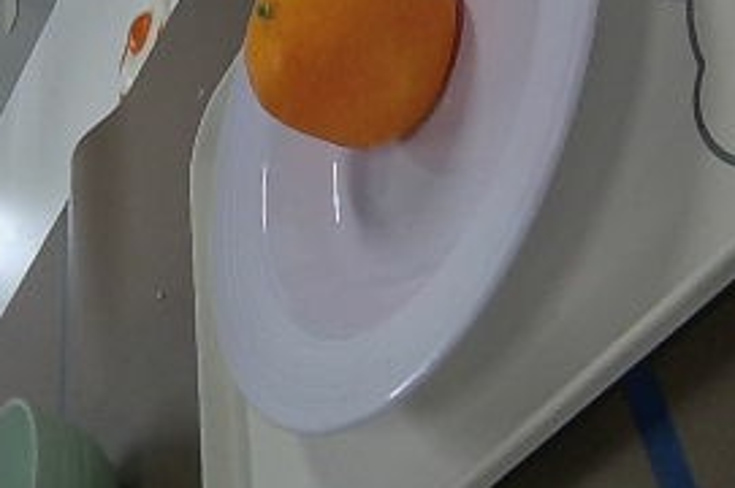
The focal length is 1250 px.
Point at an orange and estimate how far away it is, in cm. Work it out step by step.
Position in the image: (353, 23)
Edges: (255, 1), (450, 67)
Apparent size = √((450 - 255)² + (67 - 1)²) = 206 px
Actual size ≈ 6.6 cm
Distance = focal length · actual size / apparent size = 1250 · 6.6 / 206 = 40.0 cm
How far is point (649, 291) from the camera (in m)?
0.296
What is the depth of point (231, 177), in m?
0.484
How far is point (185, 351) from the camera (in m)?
0.556
